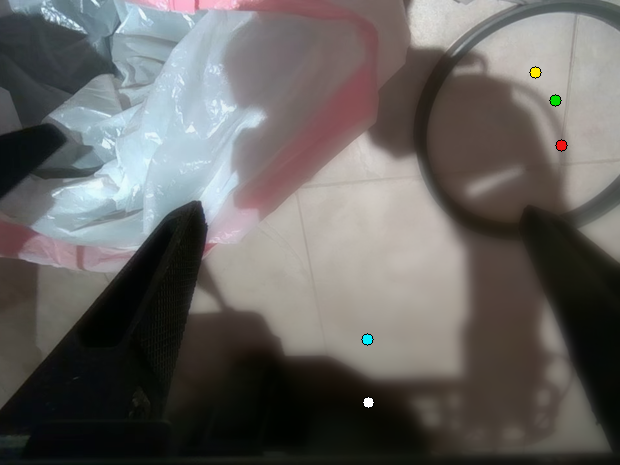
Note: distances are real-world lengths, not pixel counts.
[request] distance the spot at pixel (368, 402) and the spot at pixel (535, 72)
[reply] Around 51.8 cm
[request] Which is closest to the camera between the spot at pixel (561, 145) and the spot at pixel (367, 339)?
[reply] The spot at pixel (561, 145)
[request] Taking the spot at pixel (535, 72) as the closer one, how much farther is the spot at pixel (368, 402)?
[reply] Around 25.9 cm
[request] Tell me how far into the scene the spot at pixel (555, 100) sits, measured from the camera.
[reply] Around 40.7 cm
